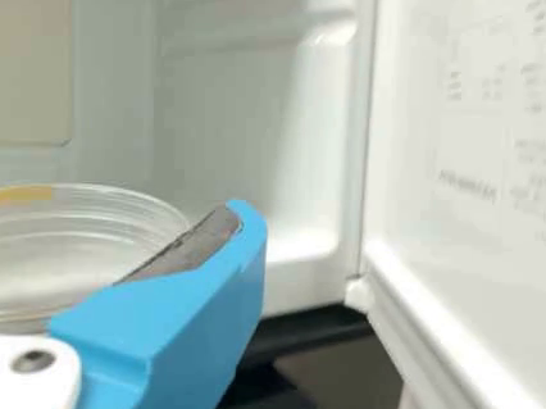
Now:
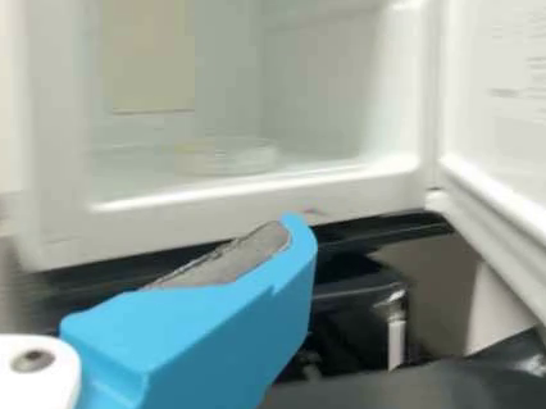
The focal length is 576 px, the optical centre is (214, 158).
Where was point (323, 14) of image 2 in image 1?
[230, 43]
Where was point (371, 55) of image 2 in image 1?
[284, 100]
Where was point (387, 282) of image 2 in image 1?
out of view
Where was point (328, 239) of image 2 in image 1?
hidden
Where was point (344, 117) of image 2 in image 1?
[249, 172]
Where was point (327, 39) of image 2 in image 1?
[234, 73]
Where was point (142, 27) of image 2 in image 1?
[8, 40]
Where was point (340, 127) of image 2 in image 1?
[244, 184]
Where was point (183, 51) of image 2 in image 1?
[62, 74]
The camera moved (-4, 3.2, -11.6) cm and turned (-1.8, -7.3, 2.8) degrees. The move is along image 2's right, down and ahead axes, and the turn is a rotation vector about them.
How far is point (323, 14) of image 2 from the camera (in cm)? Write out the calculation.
Match in image 1: (230, 43)
Lens distortion: small
With the camera's turn undone = (230, 43) rotated by (1.8, 7.3, -2.8) degrees = (298, 20)
Disparity in x = 298 − 323 = -25 px
Pixels from centre = 298 − 214 = 84 px
Depth = (focal length × move right − pixels from centre × move ahead) / disparity = (576 × (-4) − 84 × (-11.6)) / (-25) = (-2304 − (-974.4)) / (-25) = -1329.6 / (-25) = 53.2 cm
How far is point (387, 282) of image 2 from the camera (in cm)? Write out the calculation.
Match in image 1: out of view, so can't triangulate
Depth by eye ≈ 42.3 cm
